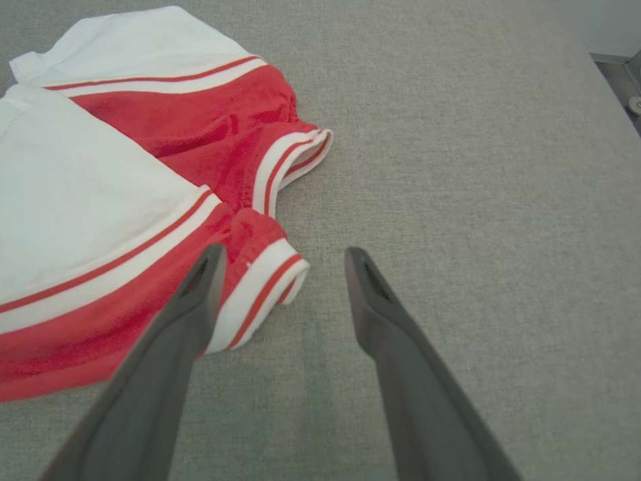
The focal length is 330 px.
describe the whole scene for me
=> A red and white garment with striped trim lies on a plain grey surface, running off the left side of the view. Two dark gripper fingers reach in from the bottom, open and not clearly holding anything. The rest of the surface is mostly empty, with a bit of background showing at the top right.
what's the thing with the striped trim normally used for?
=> It's a piece of clothing, so it's meant to be worn.
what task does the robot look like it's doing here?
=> Probably folding or handling a garment
What's the z-distance of the spot at <499, 270> from the camera? No need to be exact.
=> Somewhere near 19 cm.
